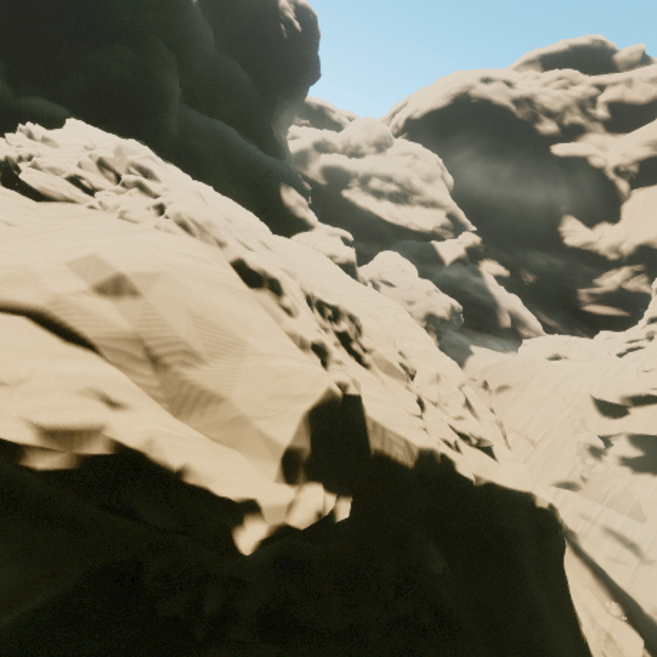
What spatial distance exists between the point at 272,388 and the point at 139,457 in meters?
3.39

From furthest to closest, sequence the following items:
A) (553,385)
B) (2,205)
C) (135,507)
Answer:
(553,385) > (2,205) > (135,507)

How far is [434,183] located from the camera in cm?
8007

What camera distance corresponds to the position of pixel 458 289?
79.8 meters

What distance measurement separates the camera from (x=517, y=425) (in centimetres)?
4024

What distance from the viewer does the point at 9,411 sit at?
5.73 m

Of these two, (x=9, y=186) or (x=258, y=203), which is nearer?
(x=9, y=186)

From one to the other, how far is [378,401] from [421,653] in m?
8.66

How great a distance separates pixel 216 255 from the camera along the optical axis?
40.3ft

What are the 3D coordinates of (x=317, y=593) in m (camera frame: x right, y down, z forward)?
(-0.35, 7.19, 12.43)

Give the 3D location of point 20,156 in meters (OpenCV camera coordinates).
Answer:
(-11.63, -6.47, 16.50)

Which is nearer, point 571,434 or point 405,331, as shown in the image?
point 405,331

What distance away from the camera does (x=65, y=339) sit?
7.41 meters

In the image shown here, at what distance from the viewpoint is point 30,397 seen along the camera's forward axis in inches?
239

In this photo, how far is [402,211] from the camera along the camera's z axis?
248 ft

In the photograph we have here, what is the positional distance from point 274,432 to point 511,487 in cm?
1171

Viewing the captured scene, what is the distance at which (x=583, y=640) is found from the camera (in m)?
20.3

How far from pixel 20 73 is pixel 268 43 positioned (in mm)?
31519

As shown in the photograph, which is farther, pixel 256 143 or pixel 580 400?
pixel 256 143

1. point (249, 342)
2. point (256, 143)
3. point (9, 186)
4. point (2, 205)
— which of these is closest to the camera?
point (249, 342)

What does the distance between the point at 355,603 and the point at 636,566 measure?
83.2 feet

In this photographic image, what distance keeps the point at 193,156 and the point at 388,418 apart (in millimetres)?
31701

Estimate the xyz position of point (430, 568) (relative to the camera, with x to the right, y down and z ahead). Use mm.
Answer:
(2960, 7139, 13825)
